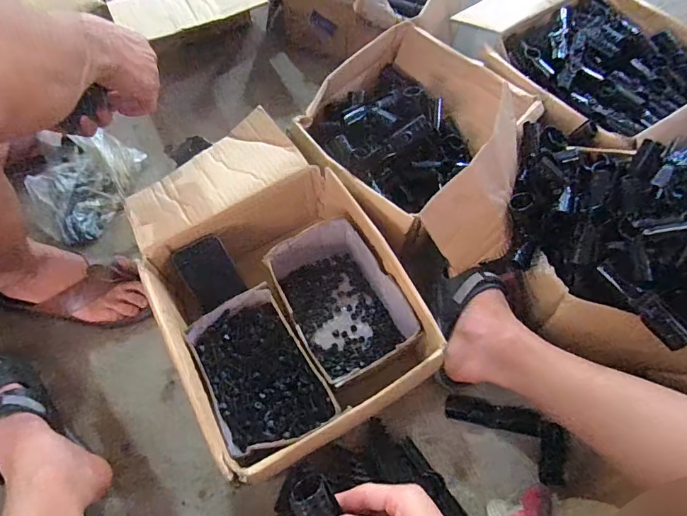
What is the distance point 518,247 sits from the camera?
0.623 metres

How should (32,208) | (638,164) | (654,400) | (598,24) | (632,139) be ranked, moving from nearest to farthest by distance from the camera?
(654,400) < (638,164) < (632,139) < (32,208) < (598,24)

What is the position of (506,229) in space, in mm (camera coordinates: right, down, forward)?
(232, -41, 622)

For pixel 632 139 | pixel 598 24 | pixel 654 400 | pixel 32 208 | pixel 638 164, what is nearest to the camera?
pixel 654 400

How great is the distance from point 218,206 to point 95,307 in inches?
9.77

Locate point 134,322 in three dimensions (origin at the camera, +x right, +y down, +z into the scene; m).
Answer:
(-0.318, 0.098, 0.665)

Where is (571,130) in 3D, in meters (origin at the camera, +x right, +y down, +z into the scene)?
(0.362, -0.201, 0.694)

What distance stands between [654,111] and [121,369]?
96.9cm

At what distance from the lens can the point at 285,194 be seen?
65.1cm

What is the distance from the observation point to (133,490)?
1.912 ft

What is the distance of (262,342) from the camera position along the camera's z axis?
597 mm

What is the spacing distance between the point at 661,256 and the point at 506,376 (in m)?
0.237

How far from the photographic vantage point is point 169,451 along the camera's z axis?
23.71 inches

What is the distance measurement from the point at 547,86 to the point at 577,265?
1.175ft

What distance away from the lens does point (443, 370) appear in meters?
0.610

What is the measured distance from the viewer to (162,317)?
1.797 feet

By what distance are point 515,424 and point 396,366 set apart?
7.43 inches

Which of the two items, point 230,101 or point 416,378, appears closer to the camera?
point 416,378

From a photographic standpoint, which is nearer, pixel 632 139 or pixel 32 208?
pixel 632 139

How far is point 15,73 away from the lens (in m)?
0.260

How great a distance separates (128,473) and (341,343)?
0.337 metres

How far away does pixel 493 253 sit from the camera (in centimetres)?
62.7
